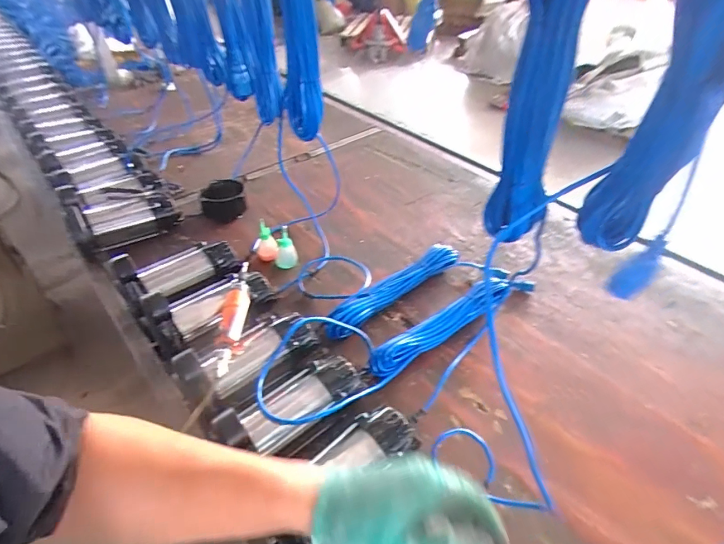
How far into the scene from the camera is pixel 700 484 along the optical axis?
628 millimetres

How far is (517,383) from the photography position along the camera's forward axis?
2.491ft

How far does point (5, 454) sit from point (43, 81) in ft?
6.509

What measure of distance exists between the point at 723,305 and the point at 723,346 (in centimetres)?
12.6

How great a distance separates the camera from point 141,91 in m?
1.646

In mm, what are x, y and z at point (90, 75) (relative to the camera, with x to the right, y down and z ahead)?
(-1093, -790, 1655)

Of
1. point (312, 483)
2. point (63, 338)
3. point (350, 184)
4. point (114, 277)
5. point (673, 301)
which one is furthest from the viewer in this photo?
point (63, 338)

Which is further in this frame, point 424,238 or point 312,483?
point 424,238

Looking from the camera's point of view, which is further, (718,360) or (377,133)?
(377,133)

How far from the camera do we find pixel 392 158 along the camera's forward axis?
1.331 metres

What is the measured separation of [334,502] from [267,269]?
0.693 meters

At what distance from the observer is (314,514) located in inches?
12.16

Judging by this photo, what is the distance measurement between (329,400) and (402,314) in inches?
11.02

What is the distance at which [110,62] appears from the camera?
5.334ft

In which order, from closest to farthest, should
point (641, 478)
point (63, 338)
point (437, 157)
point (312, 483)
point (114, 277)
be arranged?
point (312, 483)
point (641, 478)
point (114, 277)
point (437, 157)
point (63, 338)

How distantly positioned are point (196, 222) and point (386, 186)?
21.09 inches

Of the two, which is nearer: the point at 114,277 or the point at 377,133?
the point at 114,277

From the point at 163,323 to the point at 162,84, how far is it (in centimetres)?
149.3

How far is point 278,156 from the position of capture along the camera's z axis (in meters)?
1.282

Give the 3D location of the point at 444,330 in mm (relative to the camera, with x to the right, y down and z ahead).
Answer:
(162, 115, 805)

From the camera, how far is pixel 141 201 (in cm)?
99.0

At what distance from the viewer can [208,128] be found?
136.3cm

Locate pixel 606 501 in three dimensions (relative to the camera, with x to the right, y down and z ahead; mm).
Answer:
(366, 344, 618)
